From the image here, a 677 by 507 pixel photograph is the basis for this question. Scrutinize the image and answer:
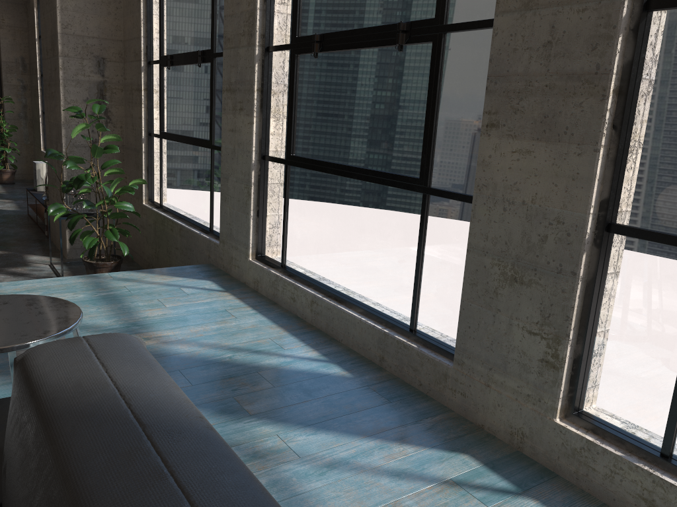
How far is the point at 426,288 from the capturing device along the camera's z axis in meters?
2.45

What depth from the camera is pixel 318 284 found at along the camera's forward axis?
3142mm

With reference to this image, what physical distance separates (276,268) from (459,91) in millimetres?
1662

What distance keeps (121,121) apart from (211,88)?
2064mm

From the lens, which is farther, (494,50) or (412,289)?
(412,289)

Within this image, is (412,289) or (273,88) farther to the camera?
(273,88)

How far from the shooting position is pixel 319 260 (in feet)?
10.2

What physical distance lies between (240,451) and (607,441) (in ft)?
3.76

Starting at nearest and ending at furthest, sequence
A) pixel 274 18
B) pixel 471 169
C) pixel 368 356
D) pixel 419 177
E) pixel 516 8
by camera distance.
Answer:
1. pixel 516 8
2. pixel 471 169
3. pixel 419 177
4. pixel 368 356
5. pixel 274 18

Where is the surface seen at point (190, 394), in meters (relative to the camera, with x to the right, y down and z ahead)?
(-0.57, 0.54, 2.26)

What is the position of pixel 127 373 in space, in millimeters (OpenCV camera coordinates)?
(-312, 179, 869)

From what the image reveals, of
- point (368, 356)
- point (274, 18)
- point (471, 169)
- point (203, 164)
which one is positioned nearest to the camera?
point (471, 169)

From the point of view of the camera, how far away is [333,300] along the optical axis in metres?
2.99

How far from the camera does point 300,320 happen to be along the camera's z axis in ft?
10.3

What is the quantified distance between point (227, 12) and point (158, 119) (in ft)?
5.76

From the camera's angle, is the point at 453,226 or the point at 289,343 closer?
the point at 453,226

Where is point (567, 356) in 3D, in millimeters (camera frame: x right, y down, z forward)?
(722, 326, 1847)

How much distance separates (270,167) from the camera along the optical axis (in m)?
3.50

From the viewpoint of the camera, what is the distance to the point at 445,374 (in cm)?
229

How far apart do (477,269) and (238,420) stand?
1.01m

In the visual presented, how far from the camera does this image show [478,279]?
2.11 m

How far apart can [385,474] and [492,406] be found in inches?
20.0

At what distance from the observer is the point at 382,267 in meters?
2.68
